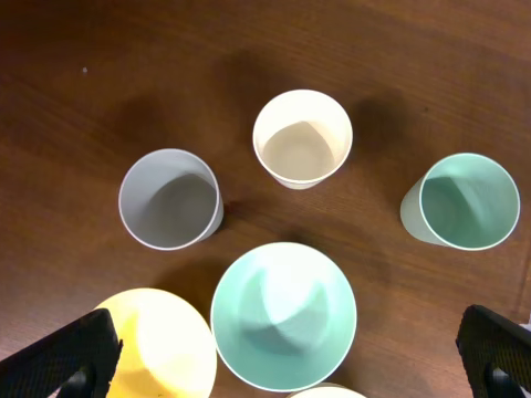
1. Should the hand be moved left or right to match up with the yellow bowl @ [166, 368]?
left
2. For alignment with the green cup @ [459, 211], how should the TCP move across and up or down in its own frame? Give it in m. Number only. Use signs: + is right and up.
[0.163, -0.091]
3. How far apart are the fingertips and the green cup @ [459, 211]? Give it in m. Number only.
0.301
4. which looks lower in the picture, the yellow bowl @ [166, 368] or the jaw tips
the yellow bowl @ [166, 368]
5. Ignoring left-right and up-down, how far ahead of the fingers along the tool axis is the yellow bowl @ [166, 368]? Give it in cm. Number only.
15.7
